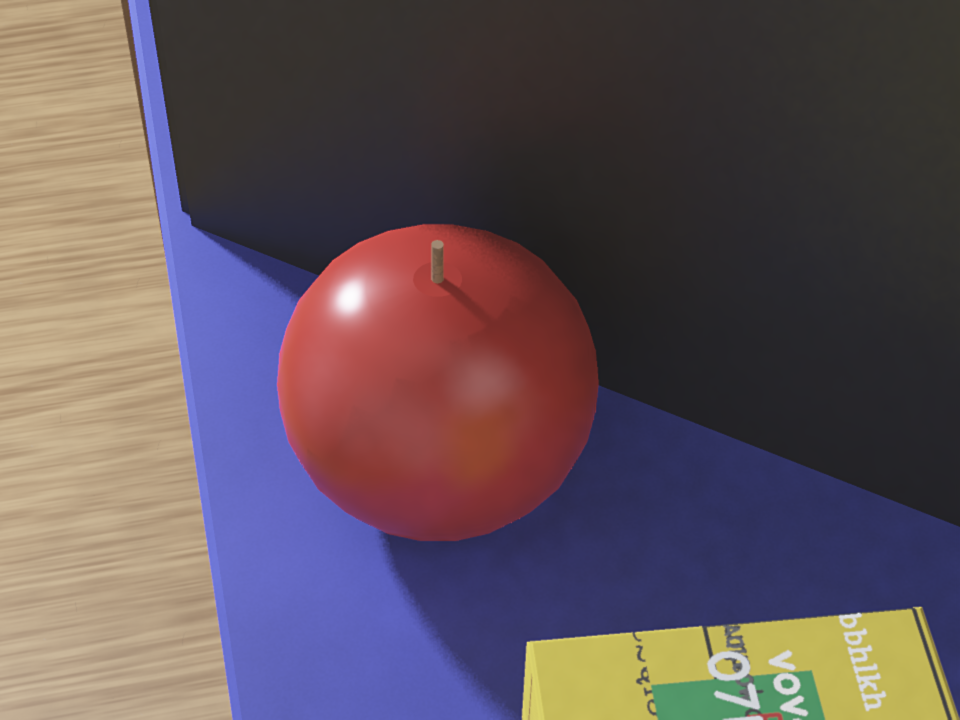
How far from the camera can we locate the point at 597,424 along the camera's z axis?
42.1 cm

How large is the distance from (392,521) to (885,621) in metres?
0.119

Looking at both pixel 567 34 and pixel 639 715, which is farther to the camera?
pixel 567 34

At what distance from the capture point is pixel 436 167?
1.321 ft

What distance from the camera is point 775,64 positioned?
1.102ft

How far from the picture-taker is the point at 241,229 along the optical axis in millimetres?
455

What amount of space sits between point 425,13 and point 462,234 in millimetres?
48

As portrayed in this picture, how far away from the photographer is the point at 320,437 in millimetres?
363

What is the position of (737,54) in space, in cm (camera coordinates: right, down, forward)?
(5.1, -6.0, 33.9)

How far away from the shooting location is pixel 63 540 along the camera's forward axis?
1.281 metres

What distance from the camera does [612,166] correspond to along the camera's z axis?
37.5cm

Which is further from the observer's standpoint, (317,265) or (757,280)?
(317,265)

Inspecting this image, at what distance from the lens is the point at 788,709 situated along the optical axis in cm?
27.6

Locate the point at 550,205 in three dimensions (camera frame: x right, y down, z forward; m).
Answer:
(0.016, -0.035, 0.393)

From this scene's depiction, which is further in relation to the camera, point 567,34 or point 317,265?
point 317,265

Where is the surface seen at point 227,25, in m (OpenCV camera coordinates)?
(-0.059, -0.078, 0.403)

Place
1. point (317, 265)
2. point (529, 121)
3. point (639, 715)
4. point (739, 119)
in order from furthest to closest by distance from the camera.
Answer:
point (317, 265) > point (529, 121) > point (739, 119) > point (639, 715)

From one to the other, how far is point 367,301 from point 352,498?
43 millimetres

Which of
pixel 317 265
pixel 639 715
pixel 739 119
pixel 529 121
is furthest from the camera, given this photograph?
pixel 317 265

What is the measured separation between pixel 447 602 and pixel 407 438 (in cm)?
5.1

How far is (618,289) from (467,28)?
0.073 meters

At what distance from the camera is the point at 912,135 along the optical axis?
33.2 cm

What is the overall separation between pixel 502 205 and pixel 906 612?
0.499 ft
